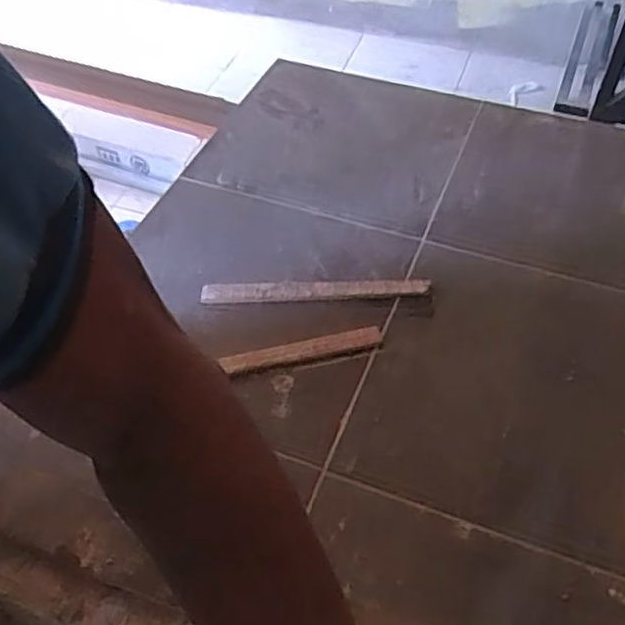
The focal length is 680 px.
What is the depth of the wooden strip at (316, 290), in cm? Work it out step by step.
Edge pixels: (199, 295), (431, 286)
Actual span ≈ 23.1 cm
Span in pixels = √((431 − 199)² + (295 − 286)²) = 232 px
Distance = focal length × actual span / span in pixels = 680 × 23.1 / 232 = 67.7 cm
